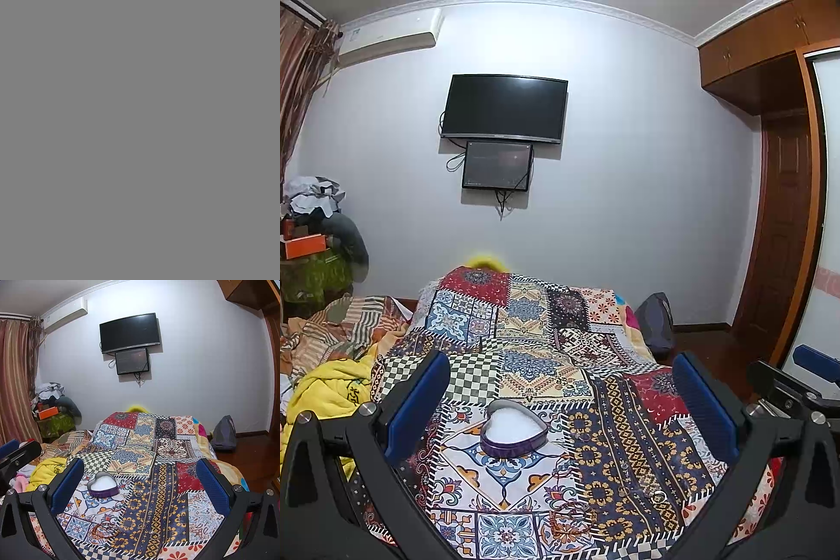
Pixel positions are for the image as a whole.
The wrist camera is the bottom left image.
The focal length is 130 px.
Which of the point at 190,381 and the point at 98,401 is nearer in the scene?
the point at 190,381

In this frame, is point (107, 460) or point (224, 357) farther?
point (224, 357)

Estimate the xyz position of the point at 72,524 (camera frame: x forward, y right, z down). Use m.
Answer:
(0.239, -0.181, 0.277)

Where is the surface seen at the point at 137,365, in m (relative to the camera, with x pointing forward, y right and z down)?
(1.446, -0.025, -0.626)

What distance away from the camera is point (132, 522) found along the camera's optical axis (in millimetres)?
268

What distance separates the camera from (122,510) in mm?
309

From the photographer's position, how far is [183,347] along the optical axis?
1343 millimetres

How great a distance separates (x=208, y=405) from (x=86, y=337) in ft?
6.128

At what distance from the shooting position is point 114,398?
67.21 inches

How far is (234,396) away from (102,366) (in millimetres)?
1778

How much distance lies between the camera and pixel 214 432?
4.871ft

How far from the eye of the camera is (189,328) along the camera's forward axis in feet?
4.075

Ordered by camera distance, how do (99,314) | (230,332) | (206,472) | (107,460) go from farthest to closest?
(99,314) > (230,332) > (107,460) > (206,472)

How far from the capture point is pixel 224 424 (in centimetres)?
138.4

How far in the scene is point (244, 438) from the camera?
4.887 feet

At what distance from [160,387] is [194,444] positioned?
0.978 m

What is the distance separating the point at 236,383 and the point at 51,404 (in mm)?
2423
